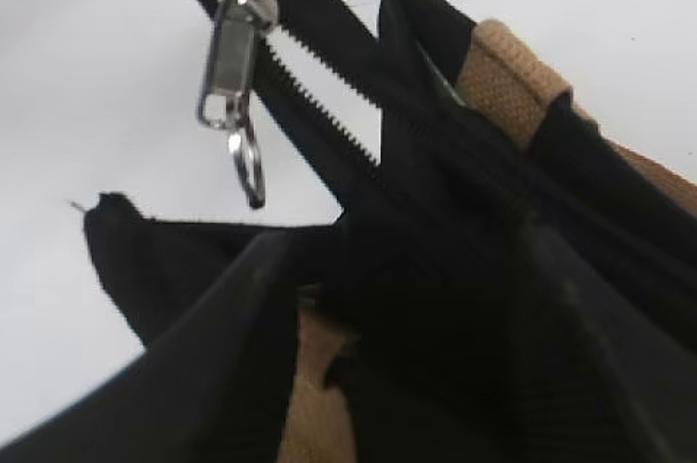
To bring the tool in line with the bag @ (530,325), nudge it right.
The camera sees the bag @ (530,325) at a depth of 10.4 centimetres.
